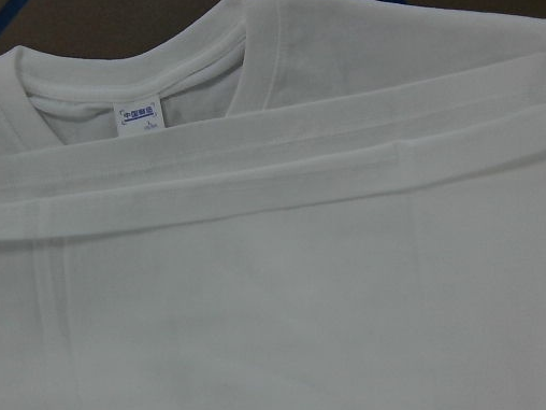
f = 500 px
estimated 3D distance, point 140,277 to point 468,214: 8.4 inches
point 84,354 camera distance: 13.0 inches
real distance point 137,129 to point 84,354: 6.0 inches
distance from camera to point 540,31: 11.9 inches
